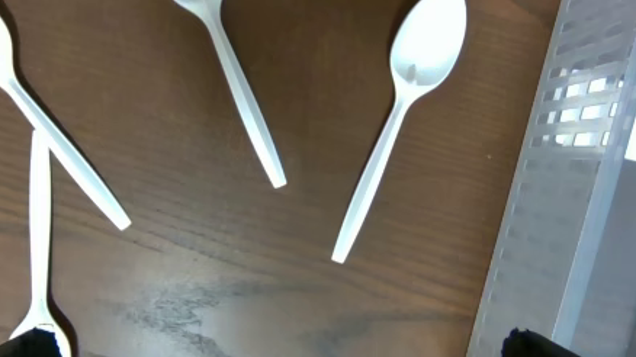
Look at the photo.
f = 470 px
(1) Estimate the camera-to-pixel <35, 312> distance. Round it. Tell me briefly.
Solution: Estimated at 26 centimetres.
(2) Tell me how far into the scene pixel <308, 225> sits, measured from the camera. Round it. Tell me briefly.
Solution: I'd say 28 centimetres.
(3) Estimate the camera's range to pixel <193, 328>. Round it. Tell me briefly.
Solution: 27 centimetres, roughly.
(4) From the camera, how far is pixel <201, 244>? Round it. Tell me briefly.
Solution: Its depth is about 27 centimetres.
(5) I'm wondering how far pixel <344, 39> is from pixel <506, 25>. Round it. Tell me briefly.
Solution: About 10 centimetres, straight-line.
